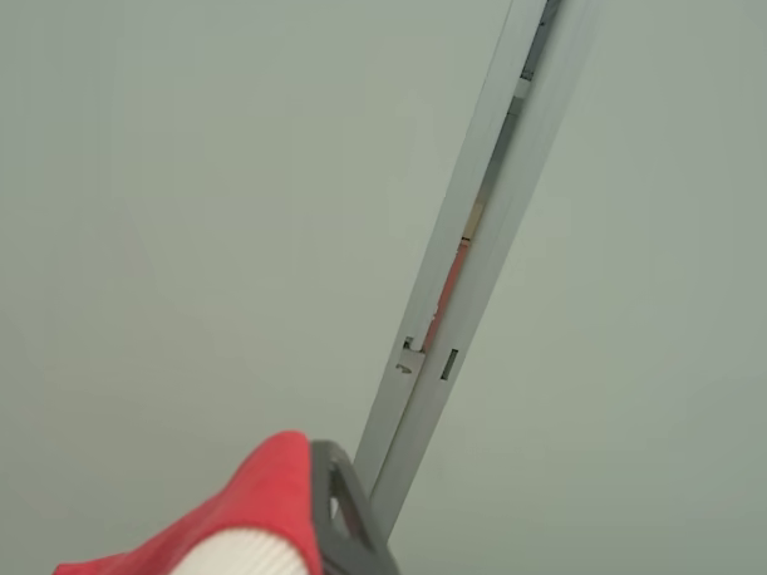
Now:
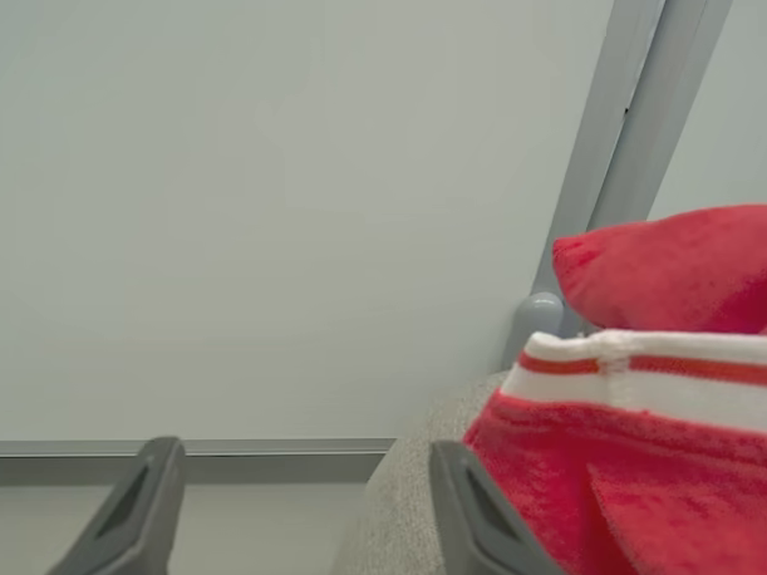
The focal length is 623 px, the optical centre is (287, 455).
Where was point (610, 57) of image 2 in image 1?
[373, 421]
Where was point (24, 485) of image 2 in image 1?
out of view
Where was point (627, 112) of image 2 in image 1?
[384, 451]
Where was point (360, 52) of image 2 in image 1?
[218, 392]
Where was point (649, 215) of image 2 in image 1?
[399, 513]
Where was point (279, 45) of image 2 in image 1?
[167, 379]
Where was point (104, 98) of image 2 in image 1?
[42, 386]
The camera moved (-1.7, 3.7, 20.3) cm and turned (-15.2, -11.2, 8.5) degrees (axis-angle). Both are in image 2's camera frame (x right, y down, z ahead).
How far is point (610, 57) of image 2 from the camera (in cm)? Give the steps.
In image 1: (373, 421)
Lens distortion: too large to triangulate
Depth by eye ≈ 41.7 cm
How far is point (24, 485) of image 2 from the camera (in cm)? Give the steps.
In image 1: out of view, so can't triangulate
Depth by eye ≈ 68.6 cm
